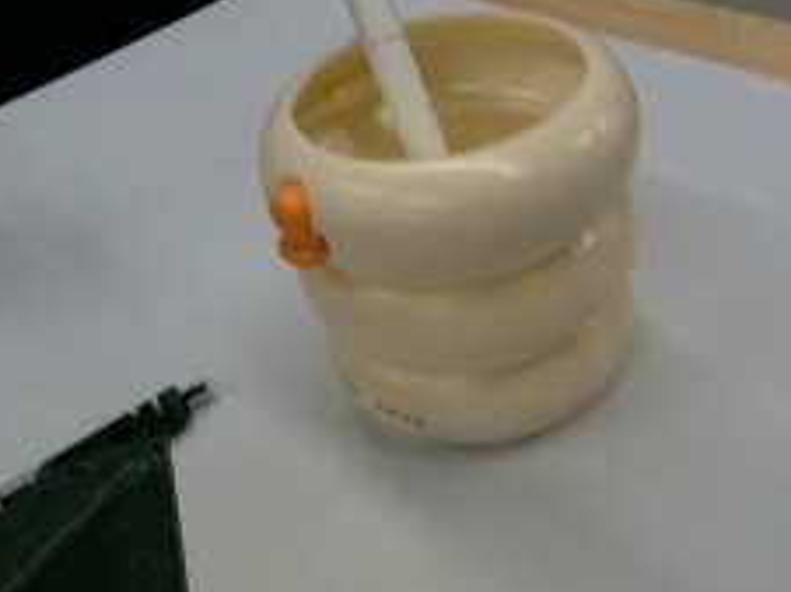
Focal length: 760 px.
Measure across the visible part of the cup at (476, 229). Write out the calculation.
Physical size ≈ 9.5 cm
Edge pixels: (281, 229), (635, 229)
Size in pixels = 635 - 281 = 354 px
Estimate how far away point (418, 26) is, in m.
0.223
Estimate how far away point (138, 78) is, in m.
0.460
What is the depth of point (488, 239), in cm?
17.6
